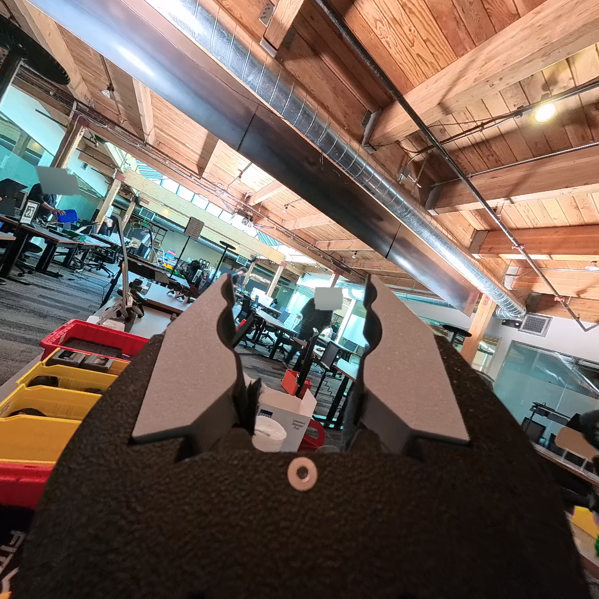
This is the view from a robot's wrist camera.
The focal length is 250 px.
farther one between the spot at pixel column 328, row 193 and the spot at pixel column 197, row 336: the spot at pixel column 328, row 193
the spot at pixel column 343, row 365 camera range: 3.51 m
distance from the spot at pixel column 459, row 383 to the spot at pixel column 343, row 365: 3.59 m
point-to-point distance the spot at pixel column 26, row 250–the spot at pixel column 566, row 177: 6.88 m
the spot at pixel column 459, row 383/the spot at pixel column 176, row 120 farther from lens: the spot at pixel column 176, row 120
